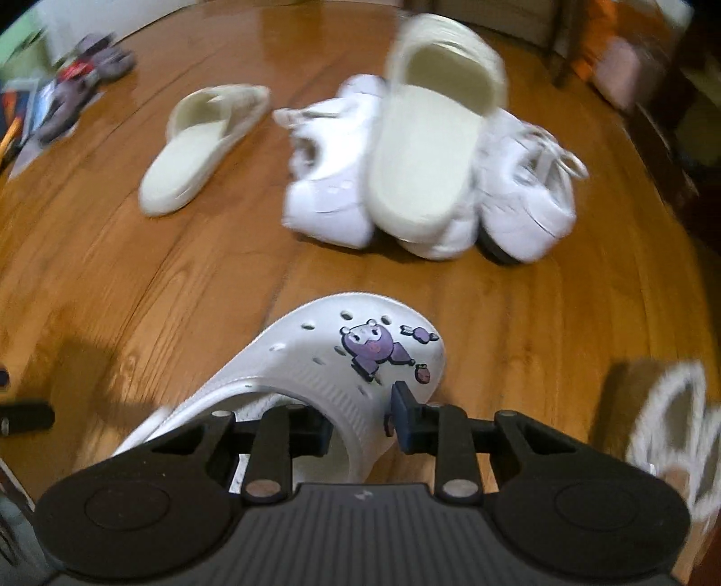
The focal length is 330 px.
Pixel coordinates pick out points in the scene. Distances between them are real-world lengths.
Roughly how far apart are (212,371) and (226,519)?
0.24 meters

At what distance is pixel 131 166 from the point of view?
383 mm

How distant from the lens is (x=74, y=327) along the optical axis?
10.40 inches

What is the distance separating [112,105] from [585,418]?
98.1 cm

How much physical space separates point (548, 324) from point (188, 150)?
45.7 cm

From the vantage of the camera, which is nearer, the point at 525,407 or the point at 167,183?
the point at 525,407

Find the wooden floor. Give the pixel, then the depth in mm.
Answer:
(111, 279), 294 mm

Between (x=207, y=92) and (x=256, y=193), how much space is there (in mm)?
167

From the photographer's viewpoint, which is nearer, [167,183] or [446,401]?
[446,401]

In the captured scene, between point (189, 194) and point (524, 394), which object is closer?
point (524, 394)

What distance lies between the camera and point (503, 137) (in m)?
0.30

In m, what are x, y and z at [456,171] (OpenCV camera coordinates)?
(0.073, -0.111, 0.244)

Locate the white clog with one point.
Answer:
(333,369)

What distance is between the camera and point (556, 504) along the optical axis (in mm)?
47

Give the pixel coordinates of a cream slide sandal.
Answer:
(198, 148)

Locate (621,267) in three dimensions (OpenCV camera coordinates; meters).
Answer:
(0.328, -0.057, 0.337)

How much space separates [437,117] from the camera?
246 millimetres

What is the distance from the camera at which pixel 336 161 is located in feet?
0.84

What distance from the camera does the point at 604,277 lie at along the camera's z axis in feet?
1.07

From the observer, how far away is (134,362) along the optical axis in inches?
10.07
